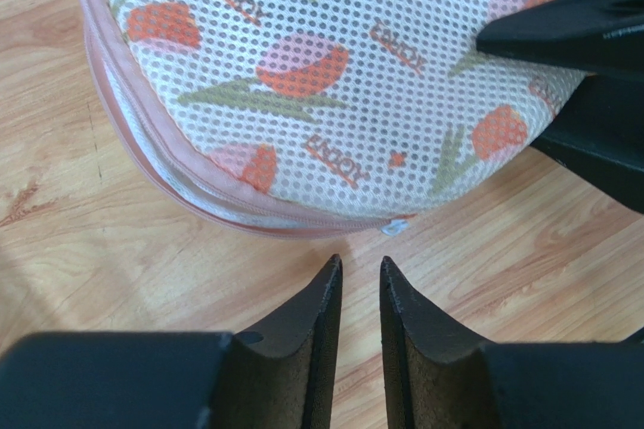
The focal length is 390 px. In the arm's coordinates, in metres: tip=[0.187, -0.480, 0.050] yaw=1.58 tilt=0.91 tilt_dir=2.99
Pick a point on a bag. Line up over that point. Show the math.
Bag: at (316, 115)
Spot straight below the gripper: (345, 259)
Error right in the image ≈ -0.020 m
Error up in the image ≈ 0.049 m
Image right, in the arm's axes = (cos(yaw), sin(yaw)) = (cos(1.58), sin(1.58)) = (-0.009, 1.000)
Image up, in the arm's axes = (-sin(yaw), cos(yaw)) = (-1.000, -0.009)
Move = error right · image right + error up · image up = -0.020 · (-0.009, 1.000) + 0.049 · (-1.000, -0.009) = (-0.049, -0.020) m
New position = tip + move = (0.187, -0.480) + (-0.049, -0.020) = (0.138, -0.500) m
Length of the move = √((-0.049)² + (-0.020)²) = 0.053 m
Already lined up (within 0.02 m)? 0.053 ≥ 0.02, so no
